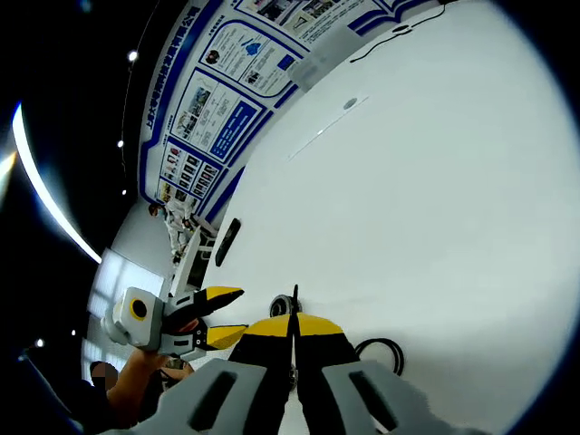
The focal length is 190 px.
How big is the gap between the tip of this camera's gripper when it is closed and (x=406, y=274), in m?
0.09

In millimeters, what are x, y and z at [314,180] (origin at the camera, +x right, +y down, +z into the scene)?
(34, -74, 318)

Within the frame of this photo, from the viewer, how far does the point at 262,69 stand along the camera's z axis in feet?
5.02

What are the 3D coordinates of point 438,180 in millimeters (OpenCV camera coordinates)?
(130, -39, 134)

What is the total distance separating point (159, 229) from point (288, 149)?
431.3 cm

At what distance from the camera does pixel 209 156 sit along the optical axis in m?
2.55

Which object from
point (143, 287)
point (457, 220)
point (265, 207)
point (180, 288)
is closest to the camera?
point (457, 220)

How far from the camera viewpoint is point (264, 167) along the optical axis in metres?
0.65

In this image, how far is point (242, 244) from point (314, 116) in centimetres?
41.0

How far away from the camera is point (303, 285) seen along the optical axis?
0.22 metres

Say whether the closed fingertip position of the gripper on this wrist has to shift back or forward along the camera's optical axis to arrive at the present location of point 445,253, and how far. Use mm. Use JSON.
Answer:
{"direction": "back", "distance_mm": 18}

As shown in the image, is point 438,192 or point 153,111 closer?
point 438,192

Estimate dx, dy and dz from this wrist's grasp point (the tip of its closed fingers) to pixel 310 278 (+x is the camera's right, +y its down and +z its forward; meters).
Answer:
(0.015, 0.001, 0.092)

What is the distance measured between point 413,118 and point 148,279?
455.6 cm

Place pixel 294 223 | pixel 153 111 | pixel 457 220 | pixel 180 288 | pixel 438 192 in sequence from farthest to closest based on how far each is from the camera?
pixel 153 111
pixel 180 288
pixel 294 223
pixel 438 192
pixel 457 220

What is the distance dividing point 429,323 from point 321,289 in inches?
4.68

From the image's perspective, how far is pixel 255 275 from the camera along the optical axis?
0.33 m

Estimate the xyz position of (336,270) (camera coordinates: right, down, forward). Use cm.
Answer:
(4.4, 4.8, 19.1)

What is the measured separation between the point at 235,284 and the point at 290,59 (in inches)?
82.77

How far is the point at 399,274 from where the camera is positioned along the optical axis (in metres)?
0.13

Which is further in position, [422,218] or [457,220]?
[422,218]

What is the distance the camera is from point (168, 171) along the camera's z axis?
2.81m

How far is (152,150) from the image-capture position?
95.36 inches

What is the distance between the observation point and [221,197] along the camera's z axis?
3272 mm

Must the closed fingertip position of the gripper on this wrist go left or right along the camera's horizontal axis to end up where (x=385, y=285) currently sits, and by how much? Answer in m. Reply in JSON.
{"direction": "right", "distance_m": 0.071}

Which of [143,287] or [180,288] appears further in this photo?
[143,287]

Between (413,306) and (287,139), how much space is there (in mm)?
602
